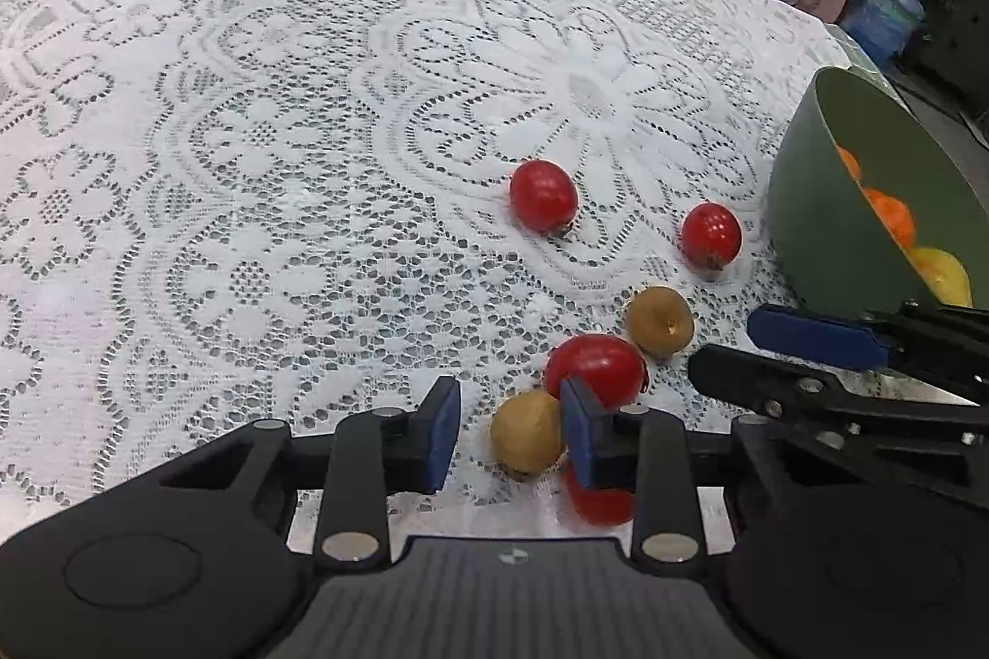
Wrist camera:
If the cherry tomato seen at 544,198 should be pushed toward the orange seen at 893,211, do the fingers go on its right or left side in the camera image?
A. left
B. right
A. left
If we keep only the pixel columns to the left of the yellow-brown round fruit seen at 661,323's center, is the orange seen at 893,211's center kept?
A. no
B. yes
A. no
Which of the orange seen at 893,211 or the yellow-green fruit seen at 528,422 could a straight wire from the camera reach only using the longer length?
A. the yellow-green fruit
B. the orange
B. the orange
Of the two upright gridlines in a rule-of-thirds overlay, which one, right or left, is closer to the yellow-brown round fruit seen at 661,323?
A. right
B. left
A. right
